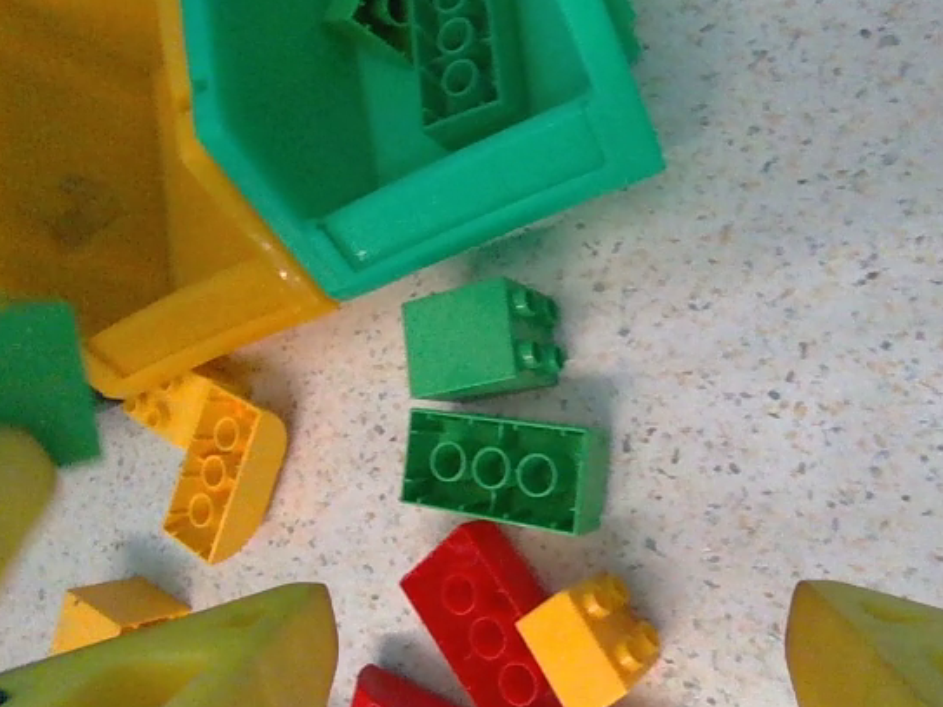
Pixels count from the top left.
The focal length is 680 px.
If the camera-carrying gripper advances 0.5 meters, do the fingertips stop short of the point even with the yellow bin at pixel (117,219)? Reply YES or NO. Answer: NO.
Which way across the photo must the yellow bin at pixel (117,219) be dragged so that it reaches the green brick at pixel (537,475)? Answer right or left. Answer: Right.
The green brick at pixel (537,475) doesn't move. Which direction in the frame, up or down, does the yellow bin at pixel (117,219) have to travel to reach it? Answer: Down.
